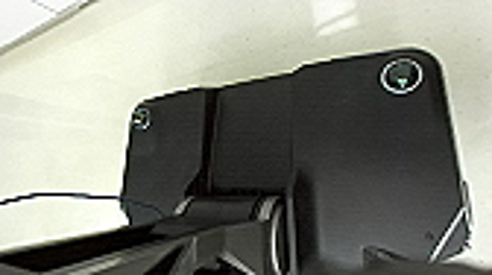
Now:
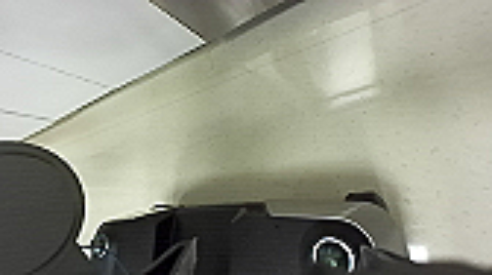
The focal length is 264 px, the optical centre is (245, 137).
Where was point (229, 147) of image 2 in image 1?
[257, 51]
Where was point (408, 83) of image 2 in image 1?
out of view
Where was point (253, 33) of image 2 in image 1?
out of view
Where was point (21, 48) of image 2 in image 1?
out of view
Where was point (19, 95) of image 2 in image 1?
out of view
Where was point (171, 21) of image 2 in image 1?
out of view
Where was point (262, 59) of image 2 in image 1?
out of view
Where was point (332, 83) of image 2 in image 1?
out of view
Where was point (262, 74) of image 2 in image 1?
out of view
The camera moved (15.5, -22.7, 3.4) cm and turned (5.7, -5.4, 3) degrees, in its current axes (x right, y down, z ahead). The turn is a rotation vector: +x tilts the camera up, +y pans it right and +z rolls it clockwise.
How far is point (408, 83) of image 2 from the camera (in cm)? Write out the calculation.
Match in image 1: out of view, so can't triangulate
Depth by eye ≈ 60.5 cm
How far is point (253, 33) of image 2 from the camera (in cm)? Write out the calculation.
Match in image 1: out of view, so can't triangulate
Depth by eye ≈ 83.4 cm
